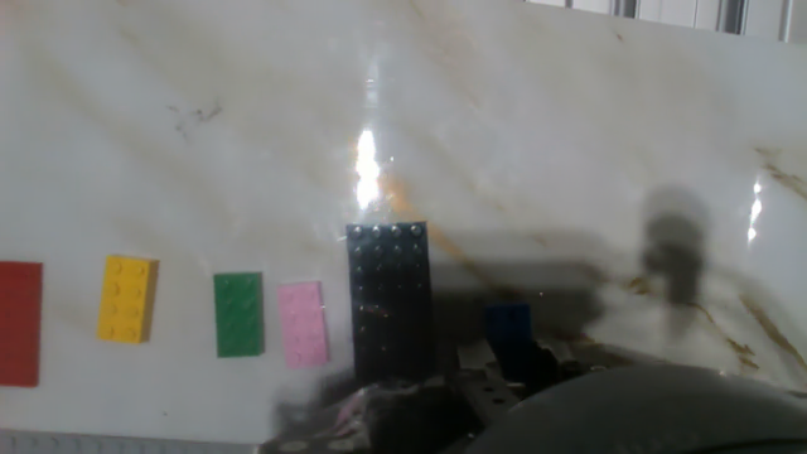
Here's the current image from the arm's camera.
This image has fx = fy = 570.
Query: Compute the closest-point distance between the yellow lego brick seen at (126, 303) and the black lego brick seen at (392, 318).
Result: 72 mm
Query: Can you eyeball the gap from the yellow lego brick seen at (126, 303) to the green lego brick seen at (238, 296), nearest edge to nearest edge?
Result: 22 mm
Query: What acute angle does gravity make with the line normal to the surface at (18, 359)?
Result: 2°
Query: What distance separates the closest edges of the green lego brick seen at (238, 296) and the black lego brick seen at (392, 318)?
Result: 33 mm
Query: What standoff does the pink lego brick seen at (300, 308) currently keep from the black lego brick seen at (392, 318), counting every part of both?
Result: 10 mm
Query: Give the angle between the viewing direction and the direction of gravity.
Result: 3°
